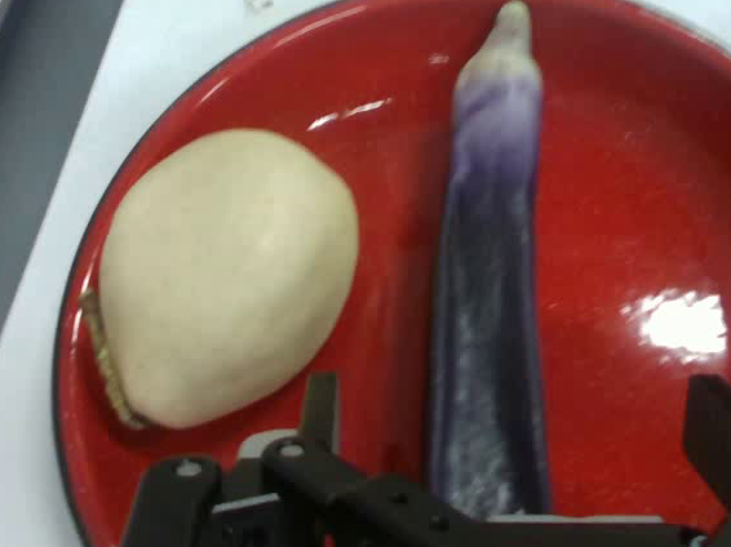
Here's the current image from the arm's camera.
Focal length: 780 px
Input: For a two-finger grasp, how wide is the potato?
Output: 8.5 cm
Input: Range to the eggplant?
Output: 22.6 cm
